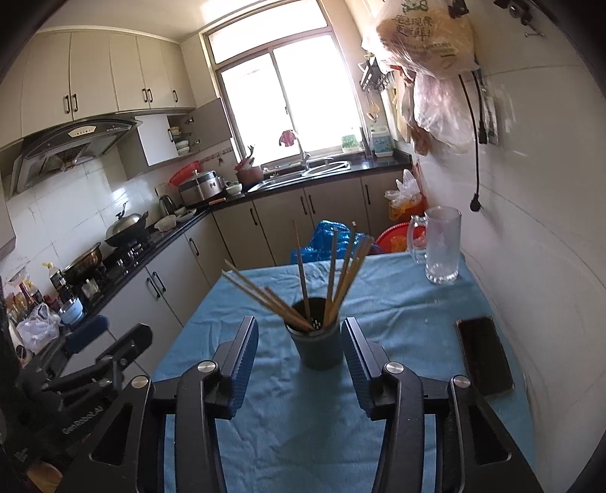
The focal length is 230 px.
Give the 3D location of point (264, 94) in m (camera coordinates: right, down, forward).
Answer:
(-0.306, -1.488, 1.661)

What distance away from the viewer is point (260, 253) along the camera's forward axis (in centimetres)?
176.3

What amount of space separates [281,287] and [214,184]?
135.4cm

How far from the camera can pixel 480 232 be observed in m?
0.541

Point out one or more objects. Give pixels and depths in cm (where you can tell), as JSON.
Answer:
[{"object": "table", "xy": [235, 435], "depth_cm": 27.4}, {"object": "phone", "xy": [483, 354], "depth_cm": 26.0}, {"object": "glass mug", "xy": [441, 247]}, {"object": "chopstick cup", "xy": [320, 343], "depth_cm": 31.7}]

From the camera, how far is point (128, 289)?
0.899m

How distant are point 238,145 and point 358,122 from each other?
1.098 meters

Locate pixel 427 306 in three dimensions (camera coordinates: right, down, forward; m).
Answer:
(0.251, 0.088, 0.400)

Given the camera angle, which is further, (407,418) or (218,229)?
(218,229)

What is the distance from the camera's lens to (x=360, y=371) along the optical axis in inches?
3.26

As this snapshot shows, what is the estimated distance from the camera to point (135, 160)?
1.289 meters

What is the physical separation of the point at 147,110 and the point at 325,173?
139.9 centimetres

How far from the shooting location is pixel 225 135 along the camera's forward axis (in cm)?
182.3

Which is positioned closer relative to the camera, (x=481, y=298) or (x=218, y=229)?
(x=481, y=298)

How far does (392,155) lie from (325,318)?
1656 mm

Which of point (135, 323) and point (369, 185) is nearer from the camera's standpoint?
point (135, 323)

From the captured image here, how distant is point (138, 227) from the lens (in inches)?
45.65

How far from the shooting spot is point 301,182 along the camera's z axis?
4.654 feet
